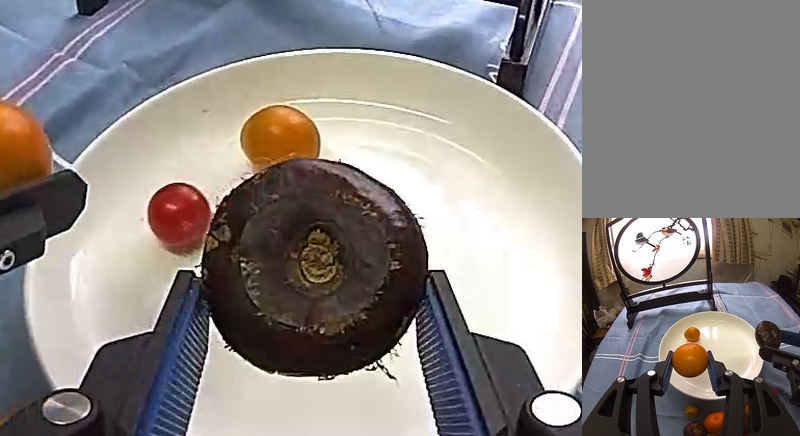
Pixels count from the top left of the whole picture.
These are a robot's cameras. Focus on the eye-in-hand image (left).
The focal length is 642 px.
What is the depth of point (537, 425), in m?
0.069
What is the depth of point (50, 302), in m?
0.250
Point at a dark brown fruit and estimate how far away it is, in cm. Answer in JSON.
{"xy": [315, 267], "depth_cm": 11.1}
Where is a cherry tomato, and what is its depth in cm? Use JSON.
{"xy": [177, 214], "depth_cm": 28.3}
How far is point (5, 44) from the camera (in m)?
0.458
